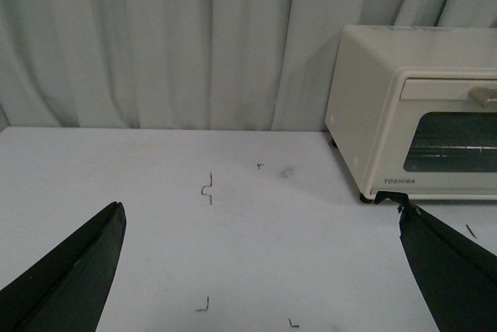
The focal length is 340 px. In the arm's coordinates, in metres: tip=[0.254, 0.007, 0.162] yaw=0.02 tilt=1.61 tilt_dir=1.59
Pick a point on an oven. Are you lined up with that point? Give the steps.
Oven: pixel (416, 129)
Where the gripper would land if it went straight down: below the picture
Gap right in the picture ≈ 0.234 m
Gap up in the picture ≈ 0.293 m
Picture right, in the arm's axes = (cos(yaw), sin(yaw)) = (cos(0.02), sin(0.02)) = (1.000, 0.020)
Picture up, in the arm's axes = (-sin(yaw), cos(yaw)) = (-0.020, 1.000)
Move = gap right * picture right + gap up * picture up = 0.234 * (1.000, 0.020) + 0.293 * (-0.020, 1.000) = (0.228, 0.298) m
Target = tip + move = (0.254, 0.007) + (0.228, 0.298) = (0.482, 0.305) m
Distance to move = sqrt(0.228^2 + 0.298^2) = 0.375 m
Lined up (within 0.02 m)? 0.375 >= 0.02, so no
